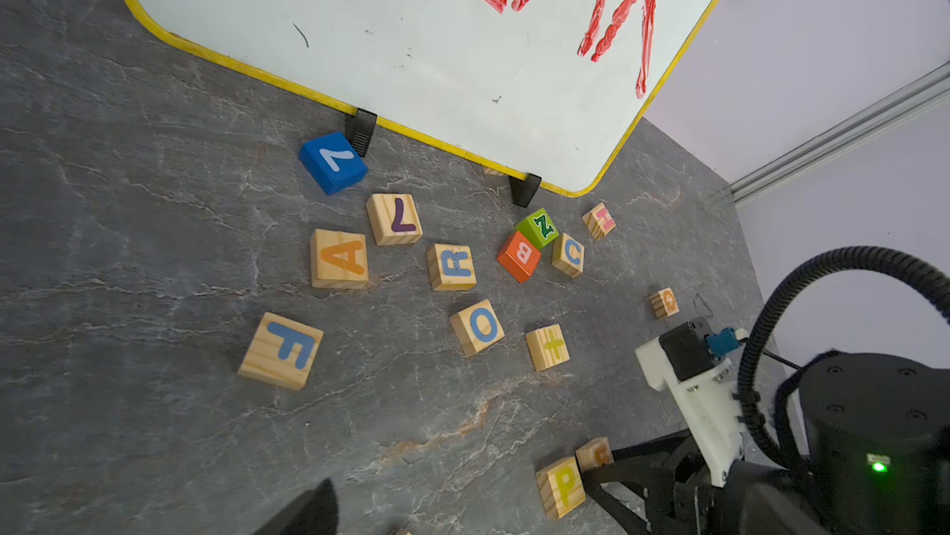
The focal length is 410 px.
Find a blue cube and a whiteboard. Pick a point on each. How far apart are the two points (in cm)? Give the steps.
Blue cube: at (335, 167), depth: about 27.2 cm
Whiteboard: at (352, 8), depth: about 25.3 cm
Gap across the image: about 8.8 cm
Depth gap = 27.2 - 25.3 = 1.9 cm
Straight-line distance = sqrt(gap across the image^2 + depth gap^2) = sqrt(8.8^2 + 1.9^2) = 9.0 cm
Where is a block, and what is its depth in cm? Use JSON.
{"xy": [283, 351], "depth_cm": 21.7}
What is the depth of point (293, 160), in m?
0.271
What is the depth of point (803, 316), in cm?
74.8
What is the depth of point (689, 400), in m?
0.252
